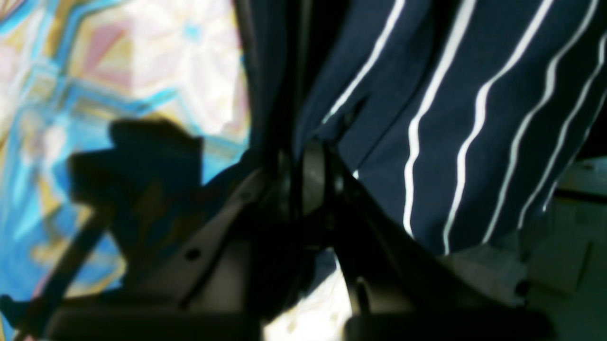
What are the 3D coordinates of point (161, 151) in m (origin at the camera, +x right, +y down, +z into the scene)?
(-0.065, -0.009, 0.113)

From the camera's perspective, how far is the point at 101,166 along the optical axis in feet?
0.341

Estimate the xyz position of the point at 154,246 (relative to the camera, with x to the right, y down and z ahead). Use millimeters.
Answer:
(-71, 34, 119)

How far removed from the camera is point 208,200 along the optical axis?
0.122 metres

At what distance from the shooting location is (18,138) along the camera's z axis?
91 millimetres

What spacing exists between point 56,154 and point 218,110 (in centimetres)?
6.3

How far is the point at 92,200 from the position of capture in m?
0.105

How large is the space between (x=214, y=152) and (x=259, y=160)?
0.022 meters

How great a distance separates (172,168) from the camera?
11.7 cm

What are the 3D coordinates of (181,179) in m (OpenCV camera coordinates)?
(-0.059, 0.003, 0.119)

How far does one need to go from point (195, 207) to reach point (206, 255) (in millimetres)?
65

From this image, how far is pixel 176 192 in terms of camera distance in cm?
11.9

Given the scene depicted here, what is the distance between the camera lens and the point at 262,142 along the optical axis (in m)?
0.123

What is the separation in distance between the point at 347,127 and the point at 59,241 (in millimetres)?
136

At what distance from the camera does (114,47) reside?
0.099 m

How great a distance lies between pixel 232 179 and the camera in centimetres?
12.3

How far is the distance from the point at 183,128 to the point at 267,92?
41 millimetres

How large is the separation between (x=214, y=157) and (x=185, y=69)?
1.58 inches
